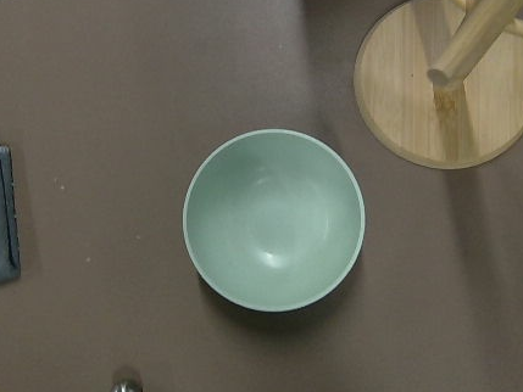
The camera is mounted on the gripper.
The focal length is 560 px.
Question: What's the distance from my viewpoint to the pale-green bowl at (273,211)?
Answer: 18.2 in.

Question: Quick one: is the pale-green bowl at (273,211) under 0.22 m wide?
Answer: Yep.

